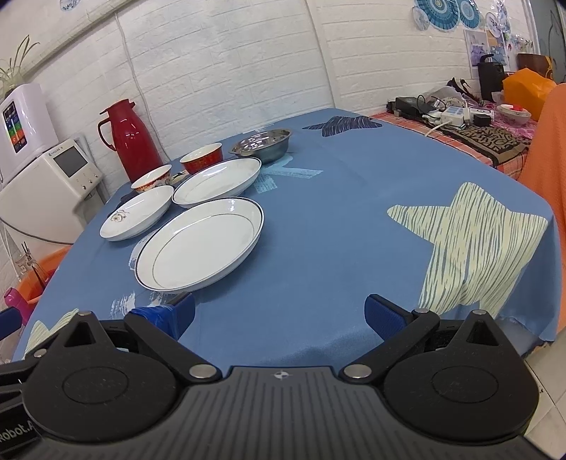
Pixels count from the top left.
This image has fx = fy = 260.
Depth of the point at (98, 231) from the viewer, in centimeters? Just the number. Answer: 53.8
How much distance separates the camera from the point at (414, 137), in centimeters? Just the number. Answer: 46.9
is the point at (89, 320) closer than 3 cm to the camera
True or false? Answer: False
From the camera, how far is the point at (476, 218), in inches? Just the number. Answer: 9.5
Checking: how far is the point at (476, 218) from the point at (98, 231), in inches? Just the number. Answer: 29.1
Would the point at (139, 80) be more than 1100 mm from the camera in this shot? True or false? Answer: False
